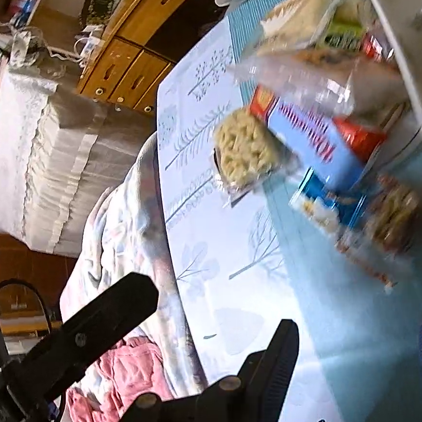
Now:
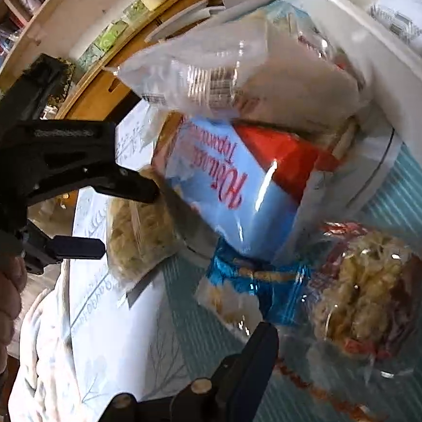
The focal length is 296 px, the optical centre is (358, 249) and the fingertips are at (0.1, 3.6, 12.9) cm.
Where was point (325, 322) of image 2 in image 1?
[372, 231]
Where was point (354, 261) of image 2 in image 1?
[389, 202]
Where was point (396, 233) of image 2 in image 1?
[416, 185]
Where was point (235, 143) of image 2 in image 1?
[327, 125]
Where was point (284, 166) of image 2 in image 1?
[359, 146]
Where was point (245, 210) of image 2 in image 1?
[333, 165]
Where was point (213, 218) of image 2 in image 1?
[309, 163]
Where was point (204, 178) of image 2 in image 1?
[303, 139]
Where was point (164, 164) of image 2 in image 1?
[266, 116]
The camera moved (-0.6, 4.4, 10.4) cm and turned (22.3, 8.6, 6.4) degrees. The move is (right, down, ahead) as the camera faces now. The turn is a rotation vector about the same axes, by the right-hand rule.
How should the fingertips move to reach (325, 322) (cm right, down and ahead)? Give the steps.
Same point in image 1: (372, 231)
Lens distortion: too large to triangulate
Depth by eye ≈ 11.4 cm
Right of the camera = (x - centre x) · depth / focal length = (325 - 358) · 11.4 / 296 = -1.3 cm
Down from the camera = (y - centre y) · depth / focal length = (322 - 249) · 11.4 / 296 = 2.8 cm
Offset = (right, down, depth) - fingertips = (-1.3, 2.8, 11.4) - (0.1, 3.6, 12.9) = (-1.4, -0.8, -1.5) cm
Between the fingers? maybe
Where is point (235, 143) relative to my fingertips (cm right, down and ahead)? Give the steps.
Same point in image 1: (327, 125)
Lens distortion: significant, but it mostly cancels in the depth
Corrected for the turn = (327, 125) rotated by (-22.3, -8.6, -6.4) degrees = (278, 251)
Disparity in y = 251 - 143 = 108 px
Pixels from centre = 251 - 249 = 2 px
Depth = (focal length · move down - pixels from centre · move ahead) / disparity = (296 · 4.4 - 2 · 10.4) / 108 = (1302.4 - 20.8) / 108 = 1281.6 / 108 = 11.9 cm
Right of the camera ≈ -5.5 cm
Down from the camera ≈ -4.8 cm
Offset = (right, down, depth) - fingertips = (-5.5, -4.8, 11.9) - (0.1, 3.6, 12.9) = (-5.6, -8.4, -1.0) cm
Between the fingers? no
